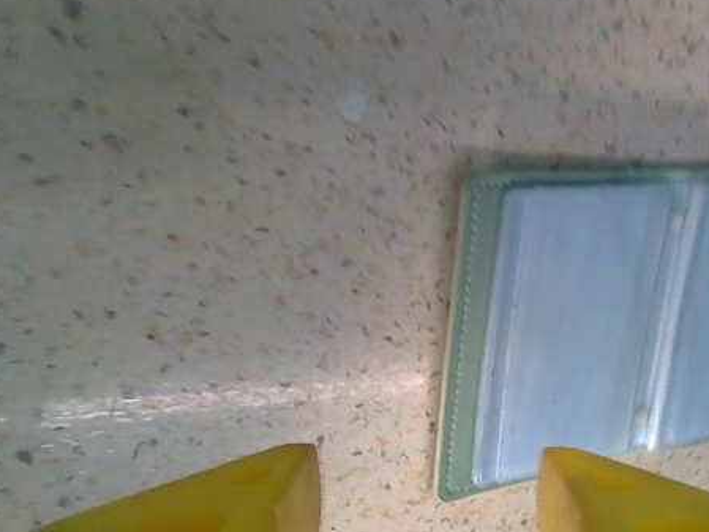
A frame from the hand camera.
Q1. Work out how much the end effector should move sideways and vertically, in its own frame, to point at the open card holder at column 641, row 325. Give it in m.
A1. It's 0.069 meters to the right and 0.039 meters down in the gripper's frame.

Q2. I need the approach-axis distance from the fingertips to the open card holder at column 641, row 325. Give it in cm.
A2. About 10.2 centimeters, forward only.

